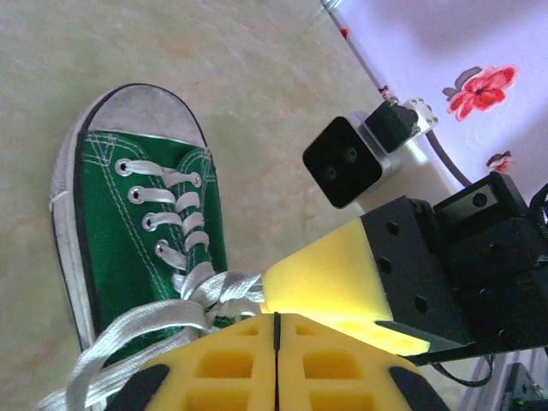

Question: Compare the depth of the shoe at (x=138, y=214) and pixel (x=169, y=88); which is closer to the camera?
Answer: shoe at (x=138, y=214)

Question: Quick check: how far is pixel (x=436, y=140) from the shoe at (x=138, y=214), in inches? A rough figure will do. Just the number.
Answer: 26

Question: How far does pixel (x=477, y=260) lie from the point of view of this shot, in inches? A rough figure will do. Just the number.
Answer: 5

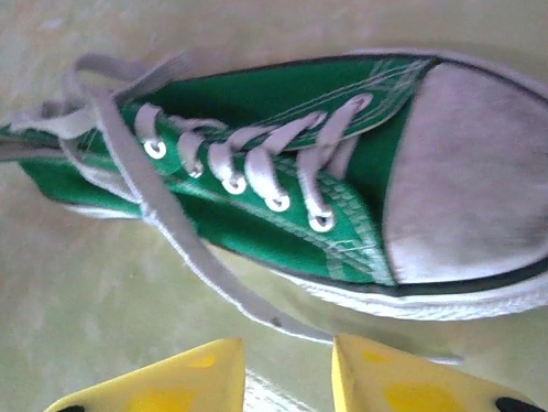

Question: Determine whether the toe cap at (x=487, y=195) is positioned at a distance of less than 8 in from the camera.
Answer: yep

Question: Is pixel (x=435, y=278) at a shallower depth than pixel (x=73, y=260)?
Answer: yep

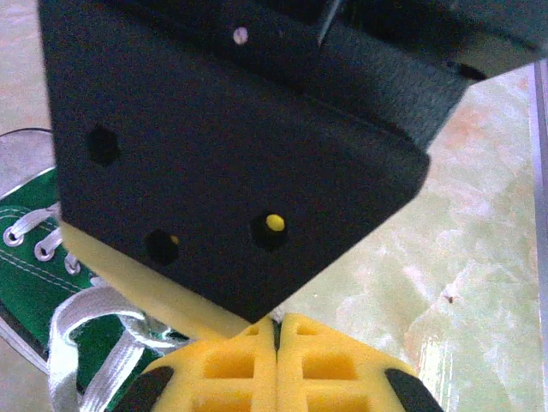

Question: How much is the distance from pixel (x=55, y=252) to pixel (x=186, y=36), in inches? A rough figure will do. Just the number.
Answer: 6

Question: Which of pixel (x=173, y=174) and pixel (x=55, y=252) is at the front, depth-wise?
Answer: pixel (x=173, y=174)

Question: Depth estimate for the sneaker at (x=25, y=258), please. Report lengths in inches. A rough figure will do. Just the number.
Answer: 6

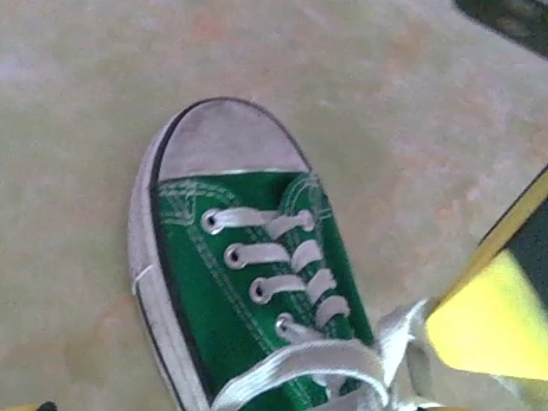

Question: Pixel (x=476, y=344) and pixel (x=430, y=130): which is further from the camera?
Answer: pixel (x=430, y=130)

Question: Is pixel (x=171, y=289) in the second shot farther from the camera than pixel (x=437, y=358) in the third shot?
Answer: yep

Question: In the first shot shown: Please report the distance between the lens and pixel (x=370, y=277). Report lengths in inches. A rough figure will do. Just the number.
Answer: 4

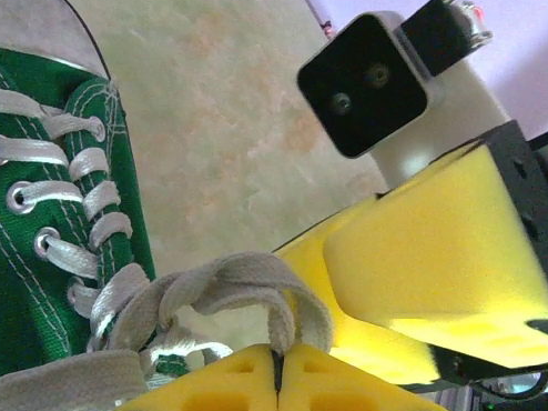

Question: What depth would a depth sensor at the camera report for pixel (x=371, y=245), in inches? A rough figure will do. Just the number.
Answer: 3

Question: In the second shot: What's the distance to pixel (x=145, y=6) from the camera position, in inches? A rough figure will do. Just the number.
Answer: 10

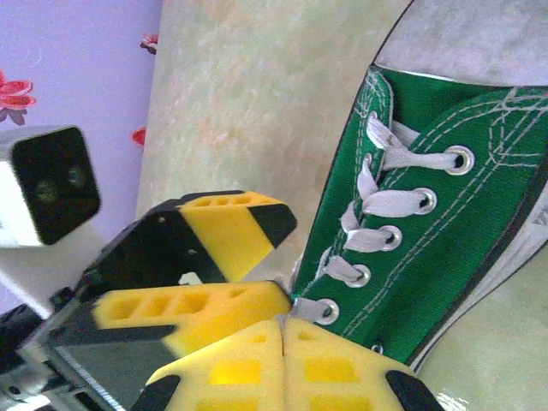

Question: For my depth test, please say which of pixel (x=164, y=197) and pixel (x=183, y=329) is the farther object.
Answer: pixel (x=164, y=197)

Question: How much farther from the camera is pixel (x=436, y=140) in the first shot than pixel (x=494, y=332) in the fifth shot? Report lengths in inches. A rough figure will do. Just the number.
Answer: 23

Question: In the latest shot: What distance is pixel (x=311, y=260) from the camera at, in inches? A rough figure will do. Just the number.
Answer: 6

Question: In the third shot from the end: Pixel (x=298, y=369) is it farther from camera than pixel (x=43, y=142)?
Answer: nope

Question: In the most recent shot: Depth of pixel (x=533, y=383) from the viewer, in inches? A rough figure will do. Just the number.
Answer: 4

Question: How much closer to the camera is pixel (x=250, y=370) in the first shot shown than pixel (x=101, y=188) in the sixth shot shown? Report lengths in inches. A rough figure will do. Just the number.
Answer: 21

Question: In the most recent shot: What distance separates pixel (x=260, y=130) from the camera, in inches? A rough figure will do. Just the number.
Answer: 11

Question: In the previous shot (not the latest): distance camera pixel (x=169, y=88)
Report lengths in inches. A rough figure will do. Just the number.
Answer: 11

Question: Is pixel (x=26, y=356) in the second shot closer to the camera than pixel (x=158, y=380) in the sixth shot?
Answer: nope

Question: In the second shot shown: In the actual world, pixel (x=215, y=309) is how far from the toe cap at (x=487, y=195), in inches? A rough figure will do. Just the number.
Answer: 5

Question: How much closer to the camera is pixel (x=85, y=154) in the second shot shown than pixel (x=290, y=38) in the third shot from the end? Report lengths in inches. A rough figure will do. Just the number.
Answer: 8

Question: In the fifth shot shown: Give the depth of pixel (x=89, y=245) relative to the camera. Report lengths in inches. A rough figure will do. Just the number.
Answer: 5

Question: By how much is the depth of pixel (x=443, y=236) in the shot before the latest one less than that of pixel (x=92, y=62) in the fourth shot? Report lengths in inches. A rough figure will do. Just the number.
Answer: 8

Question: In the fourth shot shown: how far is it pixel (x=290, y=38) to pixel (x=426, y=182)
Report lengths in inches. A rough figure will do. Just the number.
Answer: 5

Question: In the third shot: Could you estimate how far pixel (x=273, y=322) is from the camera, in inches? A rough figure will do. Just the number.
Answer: 3

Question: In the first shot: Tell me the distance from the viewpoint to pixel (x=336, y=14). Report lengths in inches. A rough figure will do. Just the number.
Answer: 31

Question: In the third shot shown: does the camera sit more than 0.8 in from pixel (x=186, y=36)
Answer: yep

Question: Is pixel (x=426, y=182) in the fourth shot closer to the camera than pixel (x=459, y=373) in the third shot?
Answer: nope

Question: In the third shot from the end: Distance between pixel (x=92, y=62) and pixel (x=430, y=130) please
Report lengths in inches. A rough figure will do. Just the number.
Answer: 9

